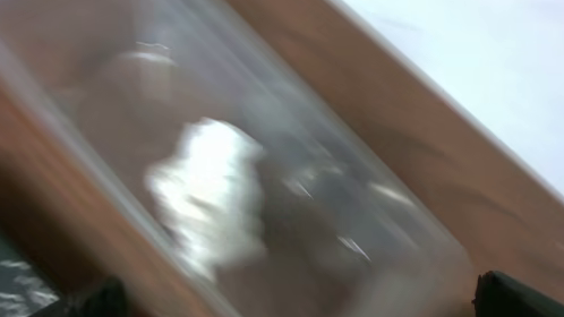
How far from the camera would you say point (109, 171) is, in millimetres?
I'd estimate 293 mm.

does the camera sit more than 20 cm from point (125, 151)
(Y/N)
Y

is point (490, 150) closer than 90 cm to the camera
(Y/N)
Y

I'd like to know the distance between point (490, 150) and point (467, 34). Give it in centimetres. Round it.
They're about 14 cm apart.

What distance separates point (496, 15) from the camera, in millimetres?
Estimated at 324 mm.

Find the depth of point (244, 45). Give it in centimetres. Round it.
It's 37 cm away.

